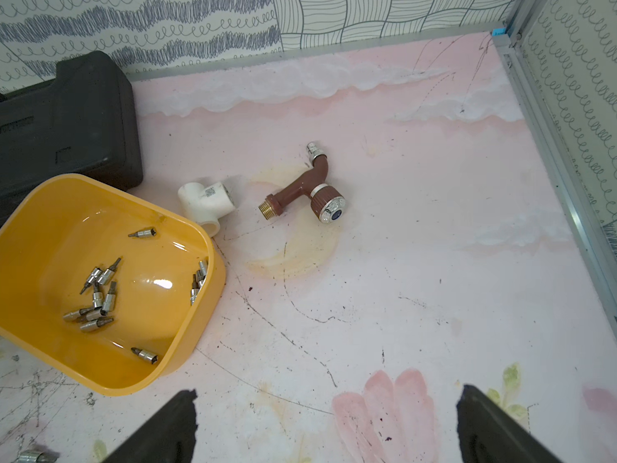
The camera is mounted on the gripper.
[request] To center the gripper on the white pipe fitting, go left or right? Reply in plain English.
[reply] With respect to the fingers, the white pipe fitting is located on the left.
[request] Are the gripper fingertips closer than 40 cm to the brown tap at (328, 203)? Write 1 for yes and 0 for no.
[reply] 1
[request] Along the approach direction, how far is the white pipe fitting past the fingertips? In cm, please. Reply in plain English.
[reply] To be level with the white pipe fitting, the gripper must still advance 25.4 cm.
